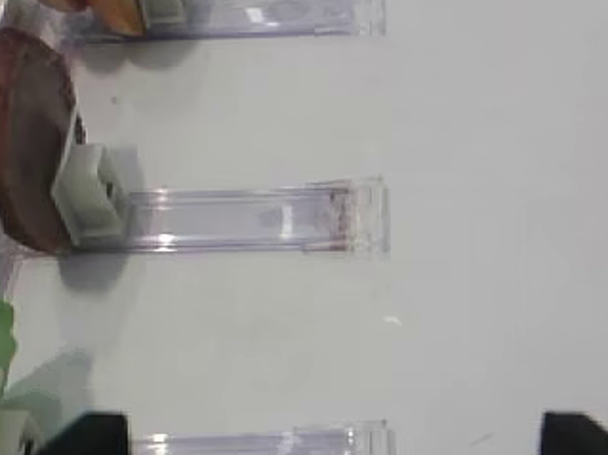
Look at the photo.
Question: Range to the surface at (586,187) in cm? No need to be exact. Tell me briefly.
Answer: Close to 39 centimetres.

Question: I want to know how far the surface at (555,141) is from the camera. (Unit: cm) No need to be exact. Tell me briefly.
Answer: It's roughly 41 centimetres from the lens.

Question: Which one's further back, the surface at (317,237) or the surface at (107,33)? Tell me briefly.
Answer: The surface at (107,33), by depth.

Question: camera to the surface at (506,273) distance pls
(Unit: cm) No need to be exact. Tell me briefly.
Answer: Depth: 36 centimetres.

